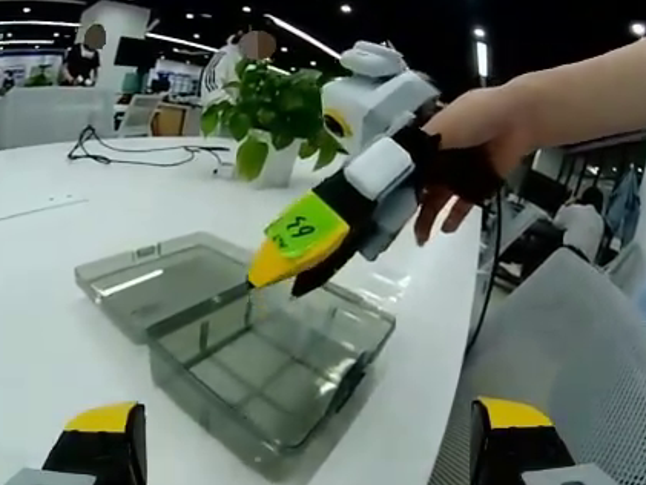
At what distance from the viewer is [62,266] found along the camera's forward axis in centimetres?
26.7

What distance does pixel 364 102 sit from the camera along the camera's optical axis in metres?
0.204

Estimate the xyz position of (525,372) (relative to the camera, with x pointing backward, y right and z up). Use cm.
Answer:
(-23.6, 18.7, -11.3)

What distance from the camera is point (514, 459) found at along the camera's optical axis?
0.063 m

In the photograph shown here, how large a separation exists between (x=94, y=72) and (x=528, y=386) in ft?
14.689

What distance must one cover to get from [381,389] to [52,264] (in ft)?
1.184

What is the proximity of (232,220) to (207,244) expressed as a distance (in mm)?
168

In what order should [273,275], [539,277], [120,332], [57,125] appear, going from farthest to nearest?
[57,125] > [539,277] > [120,332] > [273,275]

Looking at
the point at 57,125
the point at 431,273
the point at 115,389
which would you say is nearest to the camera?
the point at 115,389

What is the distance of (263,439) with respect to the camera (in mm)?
139

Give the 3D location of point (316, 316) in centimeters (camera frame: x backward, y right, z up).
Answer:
(-30.3, -0.6, -7.1)

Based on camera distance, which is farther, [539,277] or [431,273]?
[431,273]

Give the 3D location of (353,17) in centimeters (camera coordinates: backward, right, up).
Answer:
(-412.9, 51.9, 348.7)

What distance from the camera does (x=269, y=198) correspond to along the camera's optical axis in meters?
0.687

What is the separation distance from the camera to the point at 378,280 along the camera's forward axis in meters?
0.454

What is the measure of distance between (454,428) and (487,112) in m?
0.250

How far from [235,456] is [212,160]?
0.904 meters

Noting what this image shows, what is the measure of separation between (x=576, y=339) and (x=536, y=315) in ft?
0.256

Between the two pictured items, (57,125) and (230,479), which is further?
(57,125)

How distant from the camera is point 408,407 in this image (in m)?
0.237

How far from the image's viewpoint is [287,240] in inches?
5.53

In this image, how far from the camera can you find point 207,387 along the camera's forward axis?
15.3cm

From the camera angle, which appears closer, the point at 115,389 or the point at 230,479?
the point at 230,479
